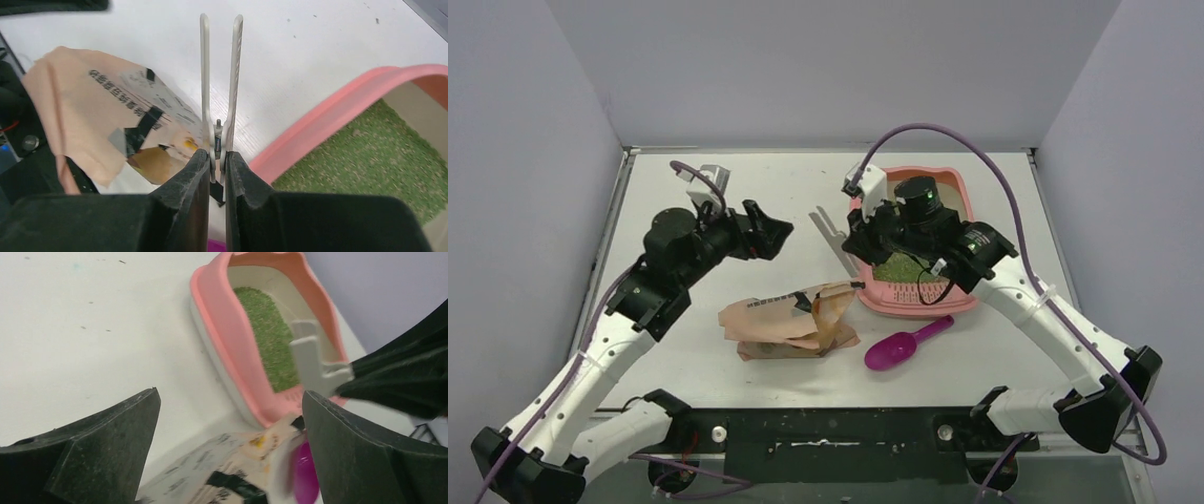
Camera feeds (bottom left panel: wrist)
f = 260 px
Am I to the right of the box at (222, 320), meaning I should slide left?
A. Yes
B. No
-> A
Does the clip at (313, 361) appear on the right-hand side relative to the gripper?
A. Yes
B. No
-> A
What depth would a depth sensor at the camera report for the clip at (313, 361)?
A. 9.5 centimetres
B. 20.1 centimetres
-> B
